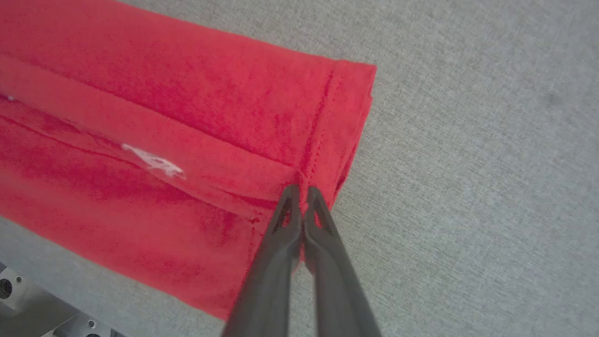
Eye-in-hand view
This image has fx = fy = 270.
Question: Need depth of pixel column 161, row 212 from the camera.
Answer: 12.3 centimeters.

Question: How far from the camera would you say pixel column 332, row 140 is?
Answer: 12.1 centimeters.

Question: Please compute the straight-line distance between pixel column 145, row 8 and pixel column 81, row 12.
Answer: 3.1 centimeters.

Question: Depth to pixel column 81, row 12, please.
Answer: 12.2 centimeters.

